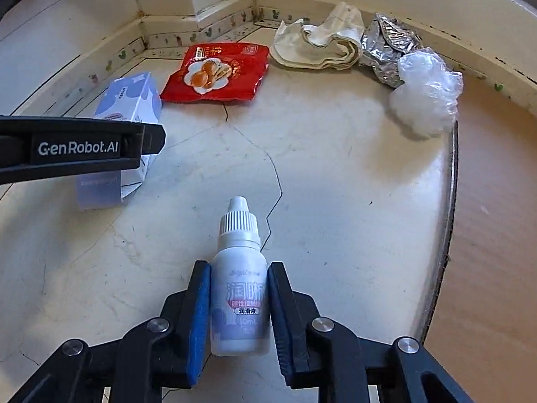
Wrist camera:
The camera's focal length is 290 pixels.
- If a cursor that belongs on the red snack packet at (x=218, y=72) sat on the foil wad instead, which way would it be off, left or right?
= right
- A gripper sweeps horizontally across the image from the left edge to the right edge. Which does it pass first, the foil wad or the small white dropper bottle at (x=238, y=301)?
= the small white dropper bottle
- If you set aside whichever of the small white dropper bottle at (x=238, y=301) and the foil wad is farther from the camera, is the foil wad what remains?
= no
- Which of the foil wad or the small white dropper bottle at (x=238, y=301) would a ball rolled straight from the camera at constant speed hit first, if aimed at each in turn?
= the small white dropper bottle
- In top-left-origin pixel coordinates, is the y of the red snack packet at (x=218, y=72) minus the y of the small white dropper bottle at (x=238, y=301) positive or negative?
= negative
